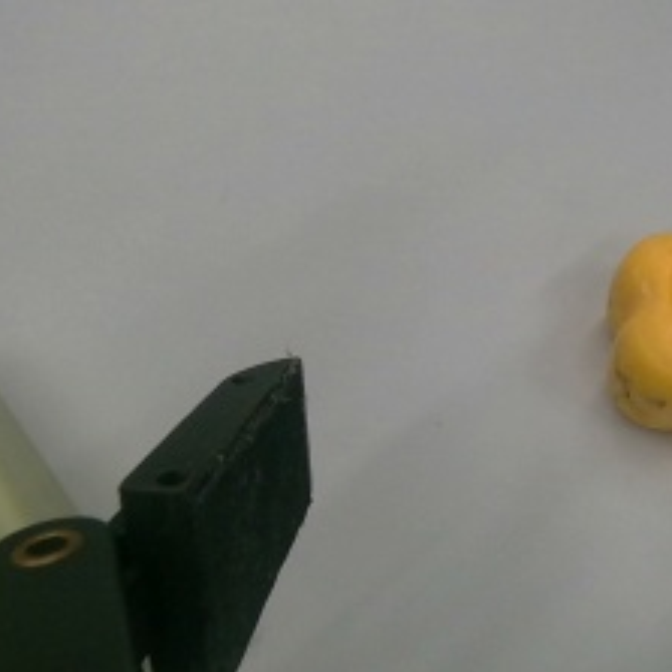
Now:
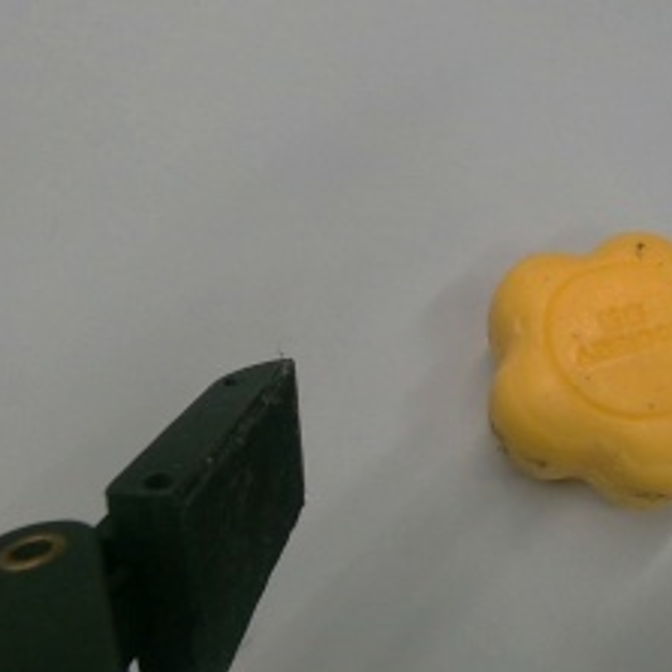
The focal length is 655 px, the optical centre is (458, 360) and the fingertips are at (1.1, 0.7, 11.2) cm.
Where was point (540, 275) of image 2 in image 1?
[665, 249]
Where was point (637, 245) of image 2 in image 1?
out of view
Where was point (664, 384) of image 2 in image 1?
out of view
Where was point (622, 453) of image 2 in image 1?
out of view
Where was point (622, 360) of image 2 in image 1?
out of view
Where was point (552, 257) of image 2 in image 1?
out of view
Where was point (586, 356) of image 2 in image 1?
out of view
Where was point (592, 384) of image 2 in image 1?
out of view
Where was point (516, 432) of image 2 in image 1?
[643, 372]
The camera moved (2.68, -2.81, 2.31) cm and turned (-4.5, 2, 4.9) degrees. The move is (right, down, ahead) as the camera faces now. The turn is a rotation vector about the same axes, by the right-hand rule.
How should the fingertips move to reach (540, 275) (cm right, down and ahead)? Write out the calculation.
In image 1: (665, 249)
Lens distortion: small
With the camera's turn undone = (665, 249) rotated by (4.5, -2, -4.9) degrees = (631, 180)
Disparity in y = 180 - 275 = -95 px
Pixels from centre = 180 - 360 = -180 px
Depth = (focal length × move down - pixels from centre × move ahead) / disparity = (655 × (-2.81) - (-180) × 2.31) / (-95) = (-1840.55 - (-415.8)) / (-95) = -1424.75 / (-95) = 15.0 cm
Right of the camera = (x - centre x) × depth / focal length = (540 - 458) × 15.0 / 655 = 1.9 cm
Down from the camera = (y - centre y) × depth / focal length = (275 - 360) × 15.0 / 655 = -1.9 cm
Offset = (right, down, depth) - fingertips = (1.9, -1.9, 15.0) - (1.1, 0.7, 11.2) = (0.8, -2.6, 3.8) cm
Is that point where the fingertips would close? no
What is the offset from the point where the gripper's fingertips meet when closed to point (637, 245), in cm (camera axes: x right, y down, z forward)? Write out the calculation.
In image 1: out of view, so can't triangulate
Depth by eye ≈ 15.0 cm
Right of the camera = (x - centre x) × depth / focal length = (637 - 458) × 15.0 / 655 = 4.1 cm
Down from the camera = (y - centre y) × depth / focal length = (245 - 360) × 15.0 / 655 = -2.6 cm
Offset = (right, down, depth) - fingertips = (4.1, -2.6, 15.0) - (1.1, 0.7, 11.2) = (3.0, -3.3, 3.8) cm
Is that point where the fingertips would close? no
